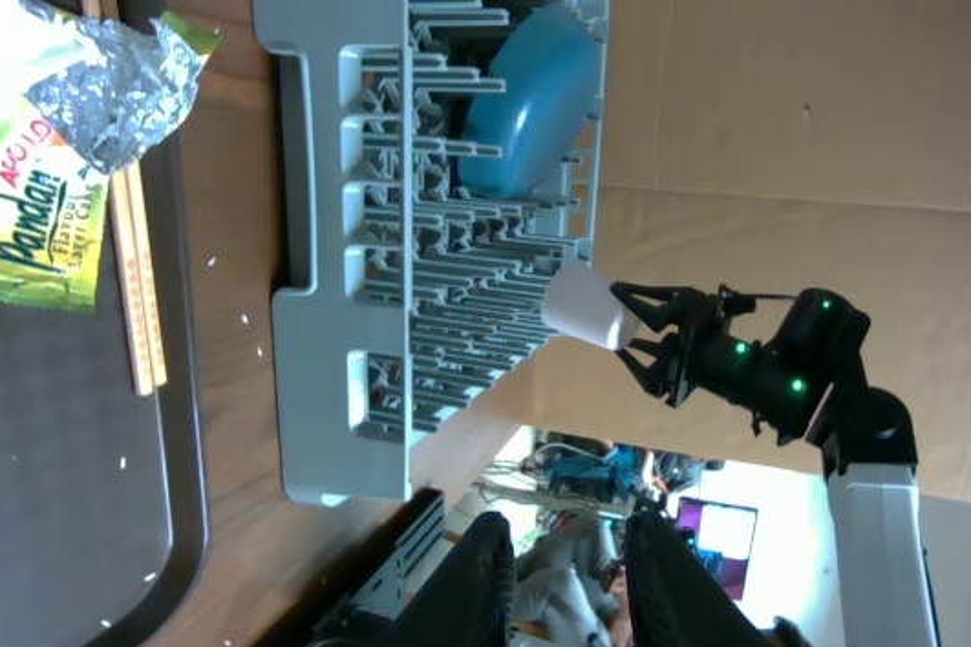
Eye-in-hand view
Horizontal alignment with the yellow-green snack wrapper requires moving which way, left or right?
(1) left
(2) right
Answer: 1
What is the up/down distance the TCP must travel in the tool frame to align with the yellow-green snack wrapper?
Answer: up 1.6 cm
